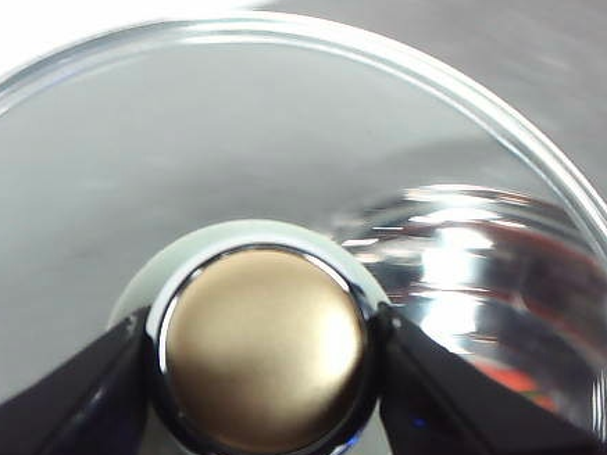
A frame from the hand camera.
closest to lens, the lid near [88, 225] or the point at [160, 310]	the point at [160, 310]
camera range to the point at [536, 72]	66.3cm
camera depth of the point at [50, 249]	59.6cm
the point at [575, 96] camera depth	63.5cm
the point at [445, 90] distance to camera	30.0cm
